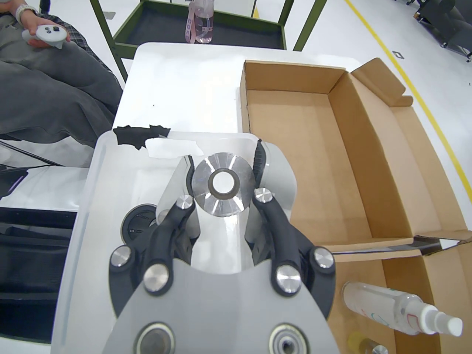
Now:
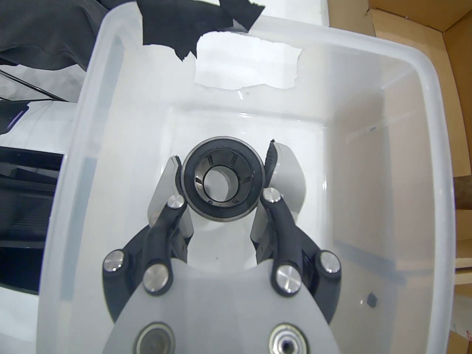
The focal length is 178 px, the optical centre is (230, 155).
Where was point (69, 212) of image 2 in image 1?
[81, 227]
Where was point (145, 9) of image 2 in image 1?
[117, 133]
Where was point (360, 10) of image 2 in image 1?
[244, 104]
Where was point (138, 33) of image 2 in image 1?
[115, 140]
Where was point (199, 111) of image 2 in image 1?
[156, 171]
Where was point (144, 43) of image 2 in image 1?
[118, 144]
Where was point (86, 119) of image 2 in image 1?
[90, 186]
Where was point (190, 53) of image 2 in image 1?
[142, 146]
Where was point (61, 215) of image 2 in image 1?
[78, 228]
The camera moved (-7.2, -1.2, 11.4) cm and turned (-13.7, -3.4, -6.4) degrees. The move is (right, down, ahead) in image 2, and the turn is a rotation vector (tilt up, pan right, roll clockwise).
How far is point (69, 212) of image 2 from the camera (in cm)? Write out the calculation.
Same point in image 1: (81, 227)
Lens distortion: too large to triangulate
Depth by eye ≈ 7.3 cm
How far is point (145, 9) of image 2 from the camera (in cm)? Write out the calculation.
Same point in image 1: (117, 133)
Lens distortion: too large to triangulate
Depth by eye ≈ 9.2 cm
